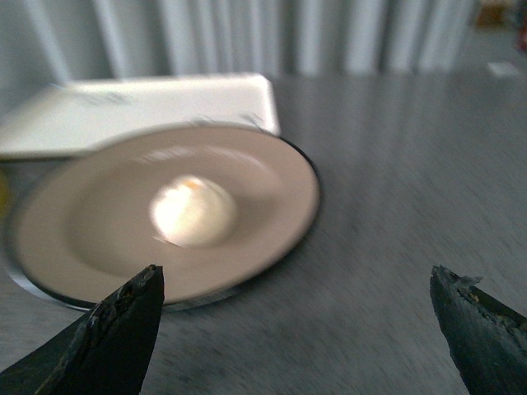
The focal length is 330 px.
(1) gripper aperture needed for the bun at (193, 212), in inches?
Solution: 2.1 in
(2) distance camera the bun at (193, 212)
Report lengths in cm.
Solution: 21.6 cm
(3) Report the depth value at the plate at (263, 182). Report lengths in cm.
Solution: 27.4 cm
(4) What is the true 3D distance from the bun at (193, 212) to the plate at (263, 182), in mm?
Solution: 77 mm
